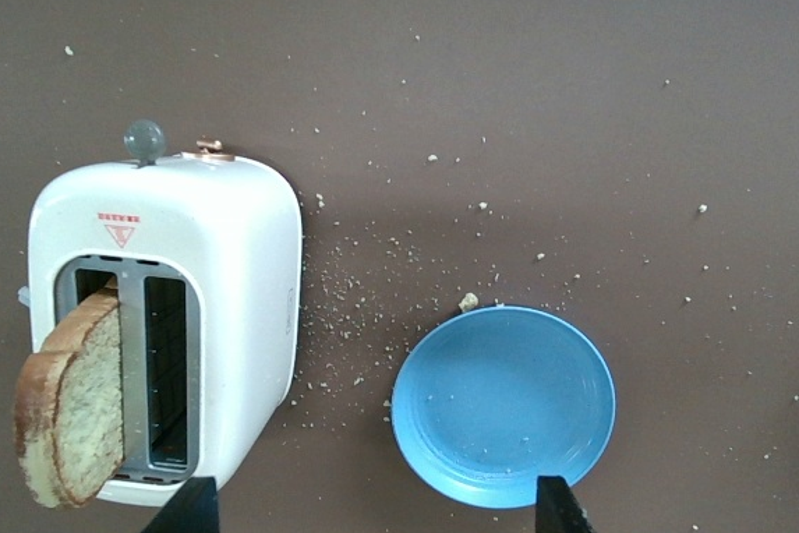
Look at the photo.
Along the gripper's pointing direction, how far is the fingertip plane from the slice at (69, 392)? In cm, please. 10.9 centimetres forward.
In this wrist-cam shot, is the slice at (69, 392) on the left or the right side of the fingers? Left!
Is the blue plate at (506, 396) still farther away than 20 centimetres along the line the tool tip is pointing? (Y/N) Y
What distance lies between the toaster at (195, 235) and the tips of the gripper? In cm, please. 19.9 centimetres, roughly.
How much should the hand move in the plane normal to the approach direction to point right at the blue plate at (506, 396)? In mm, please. Move the gripper 95 millimetres to the right and 69 millimetres down.
